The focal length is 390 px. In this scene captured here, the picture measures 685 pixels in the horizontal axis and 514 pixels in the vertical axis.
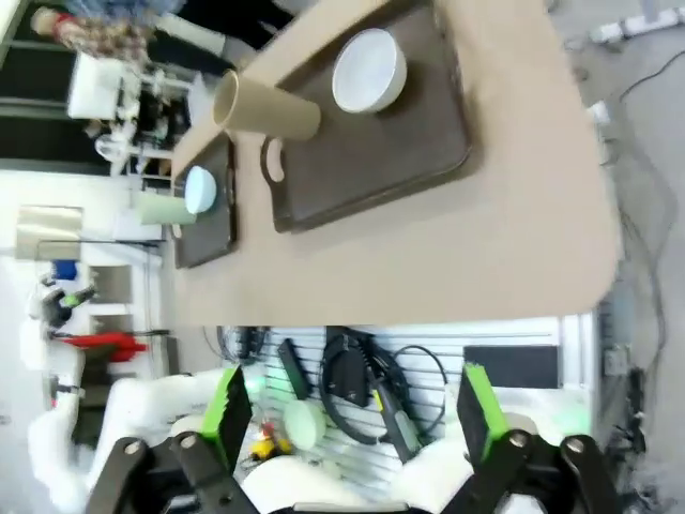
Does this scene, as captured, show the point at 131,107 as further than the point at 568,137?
Yes

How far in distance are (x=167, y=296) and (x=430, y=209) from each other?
163.90 inches

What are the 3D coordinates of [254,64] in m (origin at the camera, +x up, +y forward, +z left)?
(0.460, 0.800, 0.205)

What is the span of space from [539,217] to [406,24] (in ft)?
1.093

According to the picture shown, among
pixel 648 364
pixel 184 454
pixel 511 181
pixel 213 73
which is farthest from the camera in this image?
pixel 213 73

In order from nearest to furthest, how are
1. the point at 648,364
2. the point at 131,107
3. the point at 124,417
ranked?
the point at 124,417 → the point at 648,364 → the point at 131,107

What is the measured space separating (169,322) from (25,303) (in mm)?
1741

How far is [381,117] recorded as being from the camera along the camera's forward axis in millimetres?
513

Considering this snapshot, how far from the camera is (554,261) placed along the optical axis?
350 millimetres

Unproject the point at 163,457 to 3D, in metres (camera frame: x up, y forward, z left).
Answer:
(-0.052, 0.089, 0.049)

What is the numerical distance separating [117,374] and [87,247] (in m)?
1.482

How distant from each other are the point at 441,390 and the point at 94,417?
4122 mm

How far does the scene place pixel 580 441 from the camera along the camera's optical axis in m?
0.089

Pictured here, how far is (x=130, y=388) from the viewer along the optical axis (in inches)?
33.14

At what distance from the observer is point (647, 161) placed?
2.938 feet

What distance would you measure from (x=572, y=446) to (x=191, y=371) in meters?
3.988

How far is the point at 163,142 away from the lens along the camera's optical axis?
2987 mm

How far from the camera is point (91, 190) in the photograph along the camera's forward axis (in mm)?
3798

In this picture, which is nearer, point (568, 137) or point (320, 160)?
point (568, 137)

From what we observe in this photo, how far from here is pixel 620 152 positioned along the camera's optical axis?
96.3 centimetres

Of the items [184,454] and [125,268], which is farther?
[125,268]

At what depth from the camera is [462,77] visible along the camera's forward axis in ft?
1.376

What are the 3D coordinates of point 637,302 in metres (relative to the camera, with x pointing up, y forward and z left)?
(-0.113, 0.931, -0.884)
